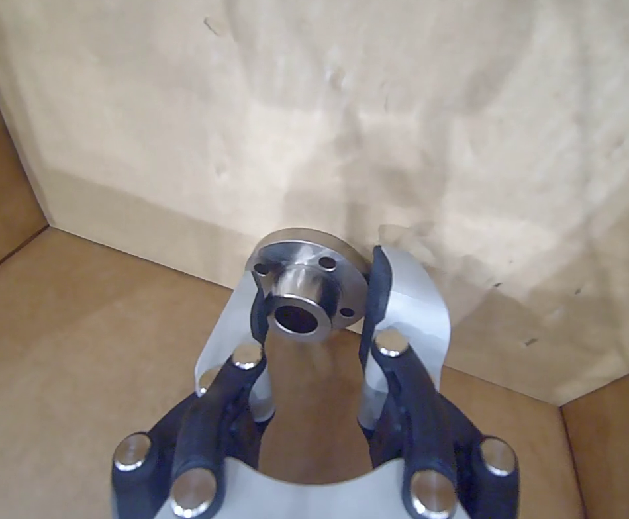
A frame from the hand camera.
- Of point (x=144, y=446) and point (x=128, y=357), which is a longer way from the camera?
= point (x=128, y=357)
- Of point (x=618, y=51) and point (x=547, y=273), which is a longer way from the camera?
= point (x=547, y=273)
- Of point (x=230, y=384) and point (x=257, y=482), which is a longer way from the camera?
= point (x=230, y=384)
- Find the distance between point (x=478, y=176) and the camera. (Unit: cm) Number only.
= 9.1
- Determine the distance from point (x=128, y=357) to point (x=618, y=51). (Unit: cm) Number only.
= 18.3
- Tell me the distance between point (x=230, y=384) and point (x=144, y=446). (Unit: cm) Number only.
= 2.2
